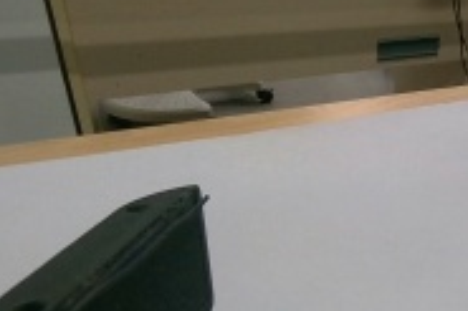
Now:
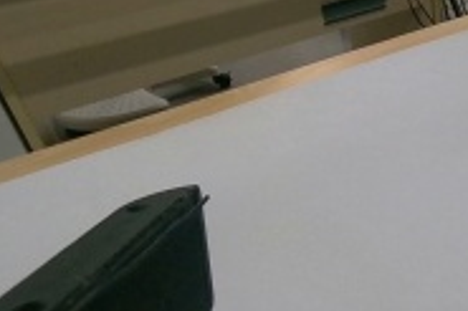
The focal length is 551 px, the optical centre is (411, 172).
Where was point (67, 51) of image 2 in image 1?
[134, 43]
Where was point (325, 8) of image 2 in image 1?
[380, 46]
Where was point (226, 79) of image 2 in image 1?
[268, 95]
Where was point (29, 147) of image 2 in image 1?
[79, 130]
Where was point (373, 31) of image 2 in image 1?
[421, 75]
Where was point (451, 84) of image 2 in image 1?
out of view
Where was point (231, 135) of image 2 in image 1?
[319, 147]
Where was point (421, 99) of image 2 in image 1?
out of view
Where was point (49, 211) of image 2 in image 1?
[151, 185]
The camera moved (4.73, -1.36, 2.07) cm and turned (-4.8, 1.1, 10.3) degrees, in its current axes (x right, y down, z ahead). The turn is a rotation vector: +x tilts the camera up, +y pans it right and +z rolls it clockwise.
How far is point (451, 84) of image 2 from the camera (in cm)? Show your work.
In image 1: out of view, so can't triangulate
Depth by eye ≈ 44.2 cm
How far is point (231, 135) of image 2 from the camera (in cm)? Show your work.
In image 1: (319, 147)
Lens distortion: small
Without the rotation = (319, 147) rotated by (4.8, -1.1, -10.3) degrees = (300, 119)
Disparity in x = 300 - 231 = 69 px
Pixels from centre = 300 - 411 = -111 px
Depth = (focal length × move right - pixels from centre × move ahead) / disparity = (551 × 4.73 - (-111) × 2.07) / 69 = (2606.23 - (-229.77)) / 69 = 2836 / 69 = 41.1 cm
